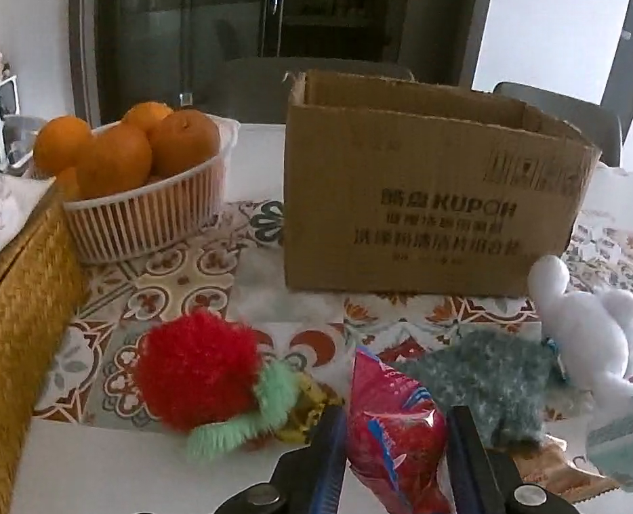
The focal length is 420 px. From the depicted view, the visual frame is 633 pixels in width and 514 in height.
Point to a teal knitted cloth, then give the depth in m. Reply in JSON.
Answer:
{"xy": [486, 387], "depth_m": 0.218}

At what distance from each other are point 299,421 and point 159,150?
272 millimetres

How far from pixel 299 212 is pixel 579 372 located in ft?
0.746

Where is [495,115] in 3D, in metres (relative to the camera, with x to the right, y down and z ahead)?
(0.174, -0.150, 0.381)

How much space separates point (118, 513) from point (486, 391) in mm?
228

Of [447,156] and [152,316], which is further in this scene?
[152,316]

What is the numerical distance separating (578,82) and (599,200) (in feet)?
3.851

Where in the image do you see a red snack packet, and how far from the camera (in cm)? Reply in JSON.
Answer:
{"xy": [400, 447], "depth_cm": 9.4}

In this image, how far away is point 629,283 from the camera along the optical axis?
1.217 ft

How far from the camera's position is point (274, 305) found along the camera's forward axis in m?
0.331

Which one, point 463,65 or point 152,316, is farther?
point 463,65

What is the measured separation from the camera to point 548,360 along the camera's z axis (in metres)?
0.241

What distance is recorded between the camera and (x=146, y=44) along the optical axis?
142.2cm

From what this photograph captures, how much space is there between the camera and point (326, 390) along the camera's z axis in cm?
26.3

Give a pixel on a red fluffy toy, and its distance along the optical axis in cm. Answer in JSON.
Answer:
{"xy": [197, 370], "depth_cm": 19.9}

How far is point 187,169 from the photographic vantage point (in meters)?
0.370

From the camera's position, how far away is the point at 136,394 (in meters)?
0.256

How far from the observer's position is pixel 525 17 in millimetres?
1223

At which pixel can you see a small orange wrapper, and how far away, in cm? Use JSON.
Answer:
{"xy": [563, 472], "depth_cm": 16.5}

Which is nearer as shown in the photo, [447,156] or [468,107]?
[447,156]

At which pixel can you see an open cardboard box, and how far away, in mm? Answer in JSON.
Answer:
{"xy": [428, 190], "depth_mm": 281}

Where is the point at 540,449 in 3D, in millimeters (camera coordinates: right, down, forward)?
(116, 101, 180)
